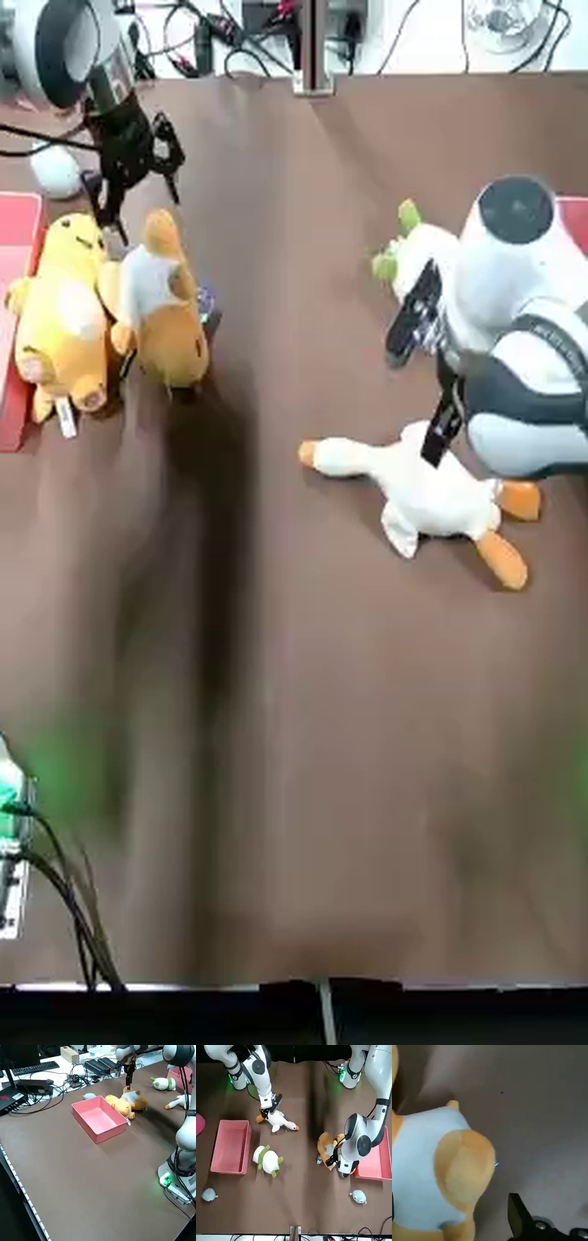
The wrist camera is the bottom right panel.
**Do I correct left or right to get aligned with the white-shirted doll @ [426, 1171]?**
Left.

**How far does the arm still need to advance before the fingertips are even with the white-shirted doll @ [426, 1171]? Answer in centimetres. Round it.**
3 centimetres.

